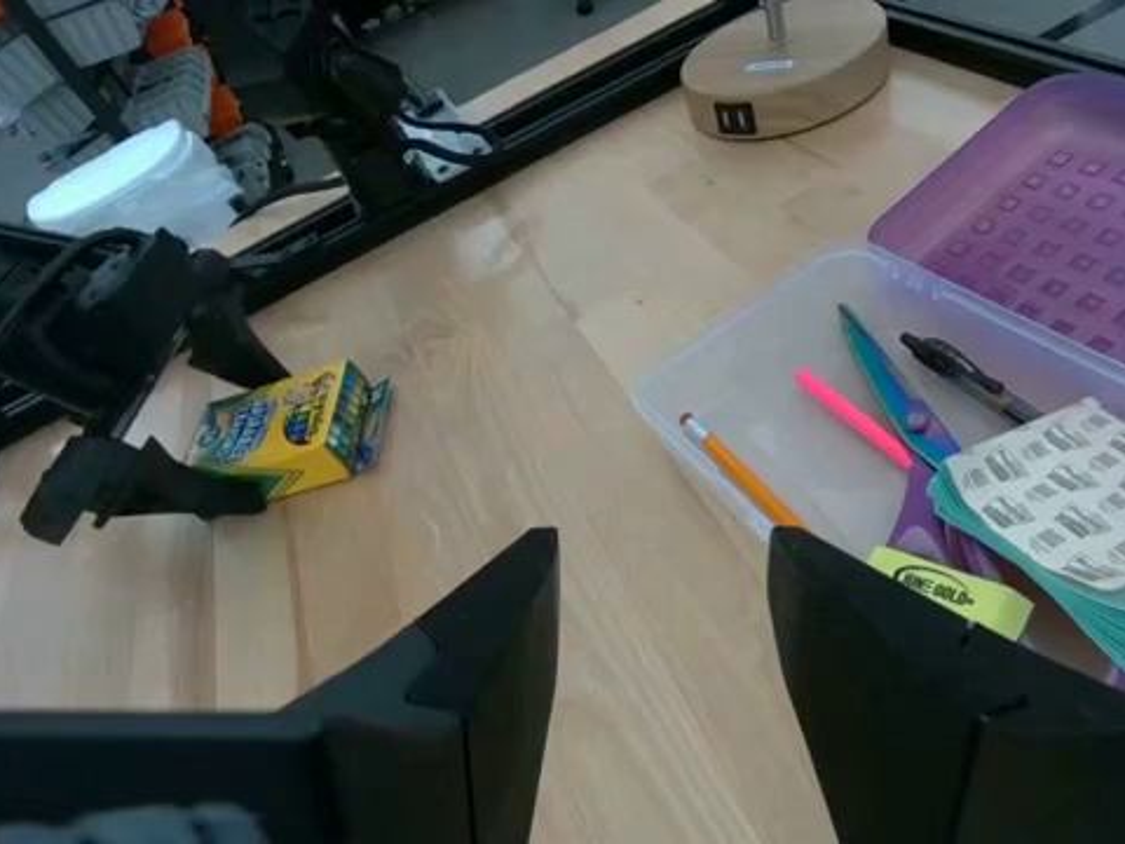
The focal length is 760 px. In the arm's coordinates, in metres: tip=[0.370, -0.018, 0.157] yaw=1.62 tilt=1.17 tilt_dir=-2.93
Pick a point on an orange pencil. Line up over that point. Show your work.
Orange pencil: at (760, 488)
Where the gripper would land: below the picture
Gap right in the picture ≈ 0.004 m
Gap up in the picture ≈ 0.138 m
Picture right, in the arm's axes = (cos(yaw), sin(yaw)) = (cos(1.62), sin(1.62)) = (-0.049, 0.999)
Picture up, in the arm's axes = (-sin(yaw), cos(yaw)) = (-0.999, -0.049)
Move = gap right × picture right + gap up × picture up = 0.004 × (-0.049, 0.999) + 0.138 × (-0.999, -0.049) = (-0.138, -0.003) m
New position = tip + move = (0.370, -0.018) + (-0.138, -0.003) = (0.232, -0.021) m
Length of the move = √((-0.138)² + (-0.003)²) = 0.138 m
Lined up before the move (within 0.02 m)? 0.138 ≥ 0.02, so no
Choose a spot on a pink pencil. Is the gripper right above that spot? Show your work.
Pink pencil: at (807, 378)
Where the gripper would land: below the picture
Gap right in the picture ≈ 0.034 m
Gap up in the picture ≈ 0.191 m
Picture right, in the arm's axes = (cos(yaw), sin(yaw)) = (cos(1.62), sin(1.62)) = (-0.049, 0.999)
Picture up, in the arm's axes = (-sin(yaw), cos(yaw)) = (-0.999, -0.049)
Move = gap right × picture right + gap up × picture up = 0.034 × (-0.049, 0.999) + 0.191 × (-0.999, -0.049) = (-0.192, 0.025) m
New position = tip + move = (0.370, -0.018) + (-0.192, 0.025) = (0.178, 0.007) m
Length of the move = √((-0.192)² + 0.025²) = 0.194 m
Lined up (within 0.02 m)? 0.194 ≥ 0.02, so no
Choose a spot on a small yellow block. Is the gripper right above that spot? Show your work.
Small yellow block: at (973, 589)
Where the gripper would land: below the picture
Gap right in the picture ≈ 0.062 m
Gap up in the picture ≈ 0.063 m
Picture right, in the arm's axes = (cos(yaw), sin(yaw)) = (cos(1.62), sin(1.62)) = (-0.049, 0.999)
Picture up, in the arm's axes = (-sin(yaw), cos(yaw)) = (-0.999, -0.049)
Move = gap right × picture right + gap up × picture up = 0.062 × (-0.049, 0.999) + 0.063 × (-0.999, -0.049) = (-0.066, 0.059) m
New position = tip + move = (0.370, -0.018) + (-0.066, 0.059) = (0.304, 0.041) m
Length of the move = √((-0.066)² + 0.059²) = 0.089 m
Lined up (within 0.02 m)? 0.089 ≥ 0.02, so no
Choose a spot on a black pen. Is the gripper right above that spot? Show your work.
Black pen: at (931, 350)
Where the gripper would land: below the picture
Gap right in the picture ≈ 0.086 m
Gap up in the picture ≈ 0.187 m
Picture right, in the arm's axes = (cos(yaw), sin(yaw)) = (cos(1.62), sin(1.62)) = (-0.049, 0.999)
Picture up, in the arm's axes = (-sin(yaw), cos(yaw)) = (-0.999, -0.049)
Move = gap right × picture right + gap up × picture up = 0.086 × (-0.049, 0.999) + 0.187 × (-0.999, -0.049) = (-0.191, 0.077) m
New position = tip + move = (0.370, -0.018) + (-0.191, 0.077) = (0.179, 0.059) m
Length of the move = √((-0.191)² + 0.077²) = 0.206 m
Lined up (within 0.02 m)? 0.206 ≥ 0.02, so no
